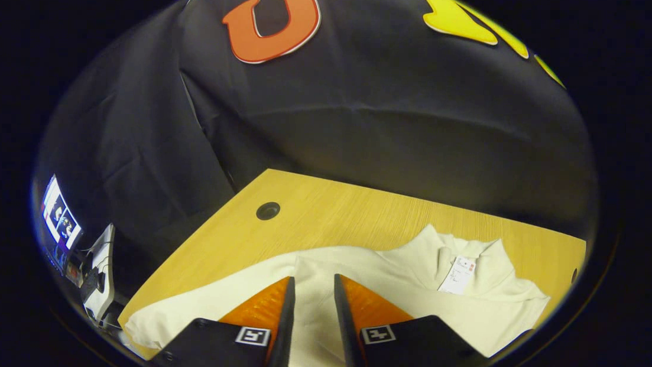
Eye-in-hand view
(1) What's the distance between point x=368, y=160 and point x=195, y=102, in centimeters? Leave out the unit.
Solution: 61.6
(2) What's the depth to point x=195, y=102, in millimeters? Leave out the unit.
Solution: 500
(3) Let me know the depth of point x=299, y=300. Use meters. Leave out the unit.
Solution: 0.200
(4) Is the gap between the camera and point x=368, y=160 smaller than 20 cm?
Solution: No
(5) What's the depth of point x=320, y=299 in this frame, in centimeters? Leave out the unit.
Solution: 20.0
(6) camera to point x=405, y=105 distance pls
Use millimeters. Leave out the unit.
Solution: 264
